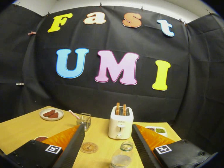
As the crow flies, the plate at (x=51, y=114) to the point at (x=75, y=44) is 71.2 cm.
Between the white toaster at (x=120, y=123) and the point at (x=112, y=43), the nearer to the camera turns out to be the white toaster at (x=120, y=123).
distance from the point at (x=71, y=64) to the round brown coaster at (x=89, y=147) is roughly 73.0 cm
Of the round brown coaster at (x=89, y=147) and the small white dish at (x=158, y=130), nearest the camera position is the round brown coaster.
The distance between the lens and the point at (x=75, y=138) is 9.2 cm.
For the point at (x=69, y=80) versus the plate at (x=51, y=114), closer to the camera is the plate at (x=51, y=114).
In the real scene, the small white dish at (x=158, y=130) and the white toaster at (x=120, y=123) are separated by 31.0 cm, point to point.
